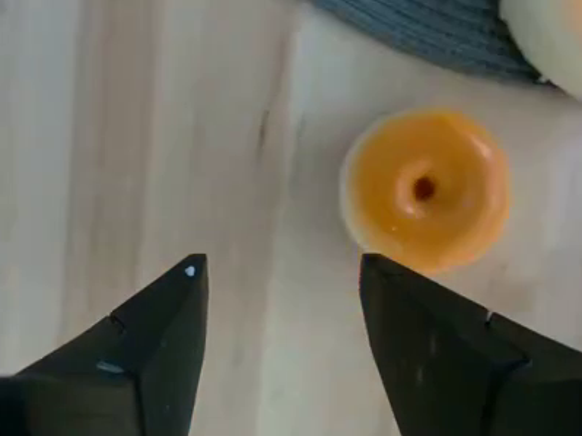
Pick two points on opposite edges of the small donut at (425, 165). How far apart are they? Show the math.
True span ≈ 4.9 cm
Edges: (340, 191), (508, 191)
Span in pixels = 508 - 340 = 168 px
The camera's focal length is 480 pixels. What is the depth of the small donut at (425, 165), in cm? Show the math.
Depth = focal length · true span / span in pixels = 480 · 4.9 / 168 = 14.0 cm
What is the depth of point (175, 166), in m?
0.154
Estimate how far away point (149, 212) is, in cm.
15.5
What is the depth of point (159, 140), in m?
0.153
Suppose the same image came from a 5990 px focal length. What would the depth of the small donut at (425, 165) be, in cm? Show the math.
Depth = focal length · true span / span in pixels = 5990 · 4.9 / 168 = 174.7 cm
